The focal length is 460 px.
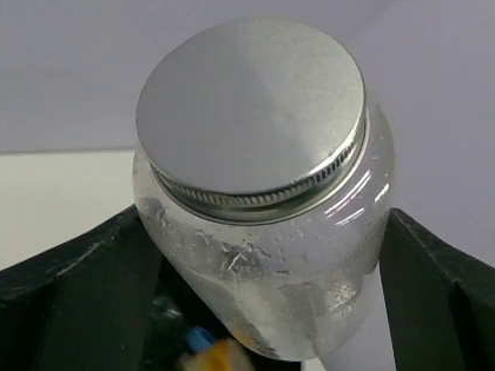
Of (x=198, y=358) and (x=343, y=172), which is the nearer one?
(x=343, y=172)

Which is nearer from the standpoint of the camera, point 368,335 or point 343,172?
point 343,172

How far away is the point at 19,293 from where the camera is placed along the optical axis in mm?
80

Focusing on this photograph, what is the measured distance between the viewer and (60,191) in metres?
0.648

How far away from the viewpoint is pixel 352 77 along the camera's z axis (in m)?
0.096

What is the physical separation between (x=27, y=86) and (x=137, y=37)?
0.417 ft

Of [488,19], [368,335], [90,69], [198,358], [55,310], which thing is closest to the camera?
[55,310]

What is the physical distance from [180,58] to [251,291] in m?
0.058

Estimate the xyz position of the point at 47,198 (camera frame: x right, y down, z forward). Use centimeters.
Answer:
(-25.8, 1.6, 62.7)

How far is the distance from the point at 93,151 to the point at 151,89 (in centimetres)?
64.6

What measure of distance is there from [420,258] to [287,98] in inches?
1.79

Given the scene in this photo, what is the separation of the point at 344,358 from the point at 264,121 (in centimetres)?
86.5

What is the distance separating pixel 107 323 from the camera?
0.109 metres

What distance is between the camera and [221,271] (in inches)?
4.19

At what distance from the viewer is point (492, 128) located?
28.34 inches

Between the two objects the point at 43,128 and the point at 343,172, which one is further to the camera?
the point at 43,128

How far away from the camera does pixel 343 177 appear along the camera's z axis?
0.315 feet

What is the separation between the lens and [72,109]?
1.932 ft

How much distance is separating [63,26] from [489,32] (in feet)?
2.073

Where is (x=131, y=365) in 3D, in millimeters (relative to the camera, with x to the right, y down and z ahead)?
(-30, 47, 125)

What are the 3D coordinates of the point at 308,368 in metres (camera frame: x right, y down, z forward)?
(0.110, 0.326, 0.836)

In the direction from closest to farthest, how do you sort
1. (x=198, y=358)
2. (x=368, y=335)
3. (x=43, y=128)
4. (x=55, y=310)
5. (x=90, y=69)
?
(x=55, y=310), (x=198, y=358), (x=90, y=69), (x=43, y=128), (x=368, y=335)

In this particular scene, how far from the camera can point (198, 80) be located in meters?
0.104
